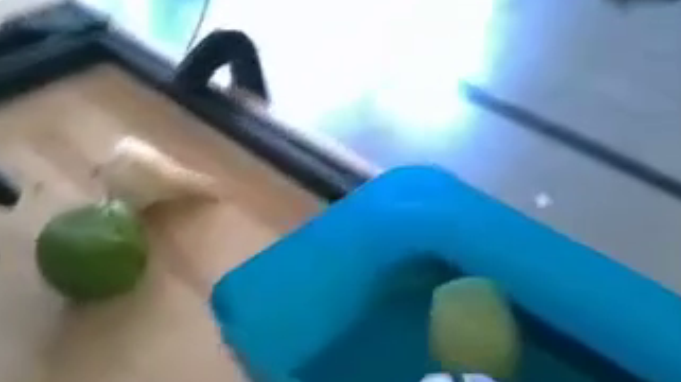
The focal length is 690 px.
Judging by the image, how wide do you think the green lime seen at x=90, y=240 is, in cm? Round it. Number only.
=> 5
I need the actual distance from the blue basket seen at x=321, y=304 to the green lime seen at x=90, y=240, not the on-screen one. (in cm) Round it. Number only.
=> 12
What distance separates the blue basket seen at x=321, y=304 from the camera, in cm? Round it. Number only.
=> 31
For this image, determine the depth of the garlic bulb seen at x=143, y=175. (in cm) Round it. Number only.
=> 38
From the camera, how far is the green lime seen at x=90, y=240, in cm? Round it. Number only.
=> 33
